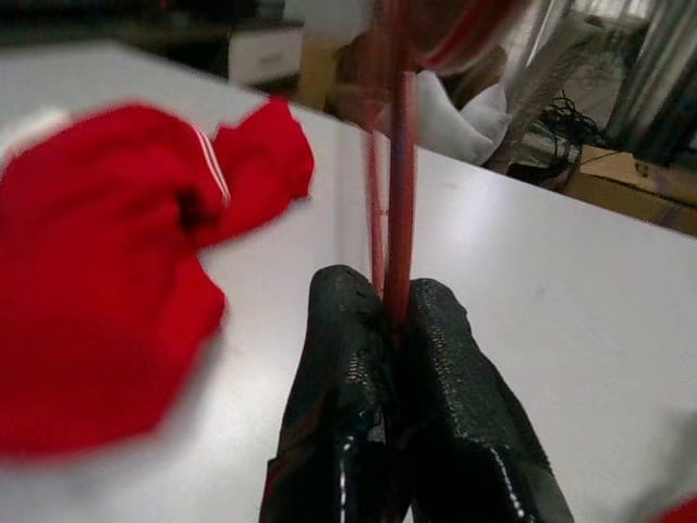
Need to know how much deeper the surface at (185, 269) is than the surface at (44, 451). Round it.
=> 0.10 m
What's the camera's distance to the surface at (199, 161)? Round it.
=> 0.40 m
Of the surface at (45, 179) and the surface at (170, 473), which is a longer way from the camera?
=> the surface at (45, 179)
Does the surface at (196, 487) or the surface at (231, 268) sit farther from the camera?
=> the surface at (231, 268)
